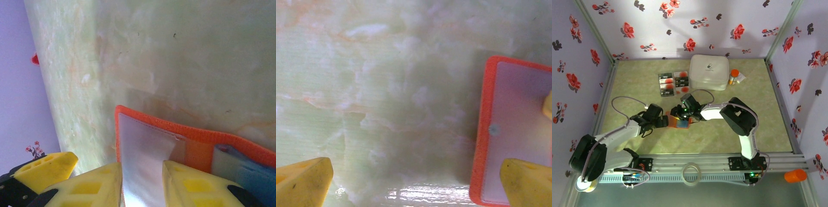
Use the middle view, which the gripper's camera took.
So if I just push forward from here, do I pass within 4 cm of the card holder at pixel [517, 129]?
No.

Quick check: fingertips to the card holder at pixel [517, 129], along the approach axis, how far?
3.3 cm along the approach axis.

